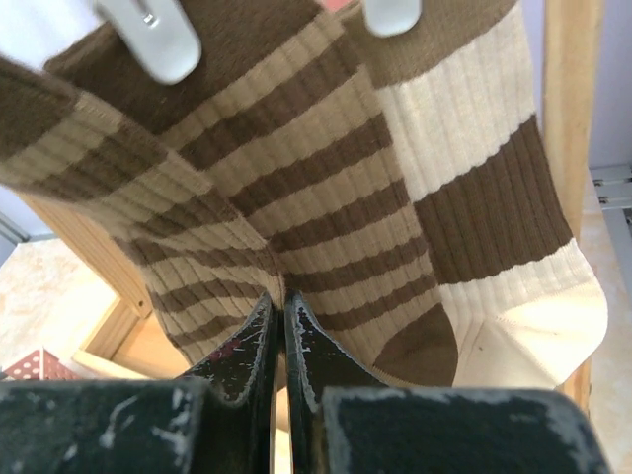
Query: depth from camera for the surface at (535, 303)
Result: 19.0 cm
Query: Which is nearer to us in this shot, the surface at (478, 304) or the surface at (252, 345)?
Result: the surface at (252, 345)
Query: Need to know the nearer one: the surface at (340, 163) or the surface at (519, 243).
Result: the surface at (340, 163)
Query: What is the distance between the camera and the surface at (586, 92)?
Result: 16.2 cm
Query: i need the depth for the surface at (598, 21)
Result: 14.6 cm
